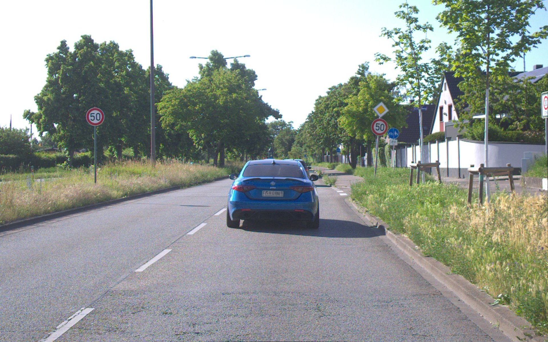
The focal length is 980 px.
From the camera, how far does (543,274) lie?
967 centimetres

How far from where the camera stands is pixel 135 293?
1058 cm

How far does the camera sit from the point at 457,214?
49.9 ft

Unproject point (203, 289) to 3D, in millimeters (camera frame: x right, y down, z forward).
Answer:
(-770, 1367, 11017)

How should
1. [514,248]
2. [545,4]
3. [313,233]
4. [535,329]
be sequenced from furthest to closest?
1. [313,233]
2. [545,4]
3. [514,248]
4. [535,329]

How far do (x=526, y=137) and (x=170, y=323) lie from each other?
39641 mm

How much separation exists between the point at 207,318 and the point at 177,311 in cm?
55

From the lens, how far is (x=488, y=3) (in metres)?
17.3

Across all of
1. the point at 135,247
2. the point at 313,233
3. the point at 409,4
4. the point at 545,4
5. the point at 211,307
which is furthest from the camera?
the point at 409,4

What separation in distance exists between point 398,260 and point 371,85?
52209mm

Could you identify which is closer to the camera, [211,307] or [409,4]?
[211,307]

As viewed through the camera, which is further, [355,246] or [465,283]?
[355,246]

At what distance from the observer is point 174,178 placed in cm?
4385

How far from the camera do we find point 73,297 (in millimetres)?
10347

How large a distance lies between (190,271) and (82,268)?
1.49m

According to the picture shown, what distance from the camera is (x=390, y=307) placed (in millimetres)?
10032

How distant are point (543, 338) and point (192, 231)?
12.1 metres

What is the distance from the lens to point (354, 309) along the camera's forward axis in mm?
9894

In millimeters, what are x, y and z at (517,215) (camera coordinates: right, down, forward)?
(3258, 626, 12969)

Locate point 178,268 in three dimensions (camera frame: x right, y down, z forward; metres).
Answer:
(-1.24, 1.32, 12.92)

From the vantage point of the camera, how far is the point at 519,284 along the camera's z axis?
9808mm

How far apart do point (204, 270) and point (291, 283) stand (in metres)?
1.48

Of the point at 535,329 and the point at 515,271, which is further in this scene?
the point at 515,271
